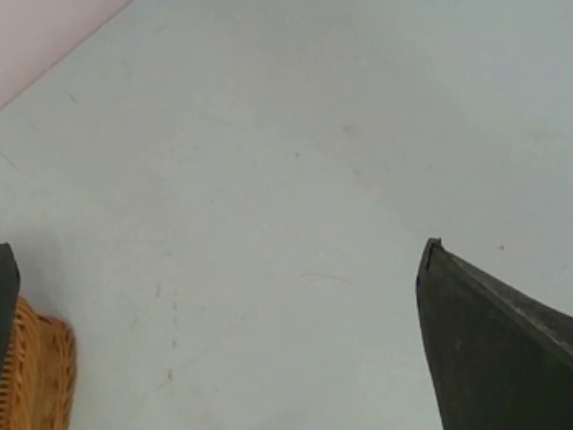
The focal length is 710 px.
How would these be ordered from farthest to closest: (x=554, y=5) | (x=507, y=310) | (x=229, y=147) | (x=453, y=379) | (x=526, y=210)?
(x=229, y=147)
(x=554, y=5)
(x=526, y=210)
(x=453, y=379)
(x=507, y=310)

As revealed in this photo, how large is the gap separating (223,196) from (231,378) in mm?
129

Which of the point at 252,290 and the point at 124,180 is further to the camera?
the point at 124,180

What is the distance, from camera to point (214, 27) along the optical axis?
0.570 m

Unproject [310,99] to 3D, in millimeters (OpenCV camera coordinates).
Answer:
(16, -84, 517)

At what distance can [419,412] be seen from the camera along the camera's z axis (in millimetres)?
424

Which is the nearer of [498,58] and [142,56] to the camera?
[498,58]

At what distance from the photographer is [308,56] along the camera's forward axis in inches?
20.82

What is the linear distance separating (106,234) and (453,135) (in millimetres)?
266

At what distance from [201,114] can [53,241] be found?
157 millimetres

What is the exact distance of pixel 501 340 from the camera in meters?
0.112

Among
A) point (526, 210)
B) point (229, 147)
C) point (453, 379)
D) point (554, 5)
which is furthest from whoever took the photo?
point (229, 147)

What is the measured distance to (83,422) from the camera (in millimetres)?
496

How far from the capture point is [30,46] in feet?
1.971

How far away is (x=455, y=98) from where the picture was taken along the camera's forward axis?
478 millimetres

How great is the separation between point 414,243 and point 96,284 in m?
0.238

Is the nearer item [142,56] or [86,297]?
[86,297]

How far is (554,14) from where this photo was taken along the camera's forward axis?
1.552ft

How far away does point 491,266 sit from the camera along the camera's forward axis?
1.433ft

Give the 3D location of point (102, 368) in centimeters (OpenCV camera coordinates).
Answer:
(-13.3, 11.0, 50.4)

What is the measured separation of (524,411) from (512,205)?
35.6 centimetres

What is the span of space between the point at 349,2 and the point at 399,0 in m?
0.038

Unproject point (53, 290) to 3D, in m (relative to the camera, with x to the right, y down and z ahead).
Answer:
(-0.183, 0.059, 0.542)
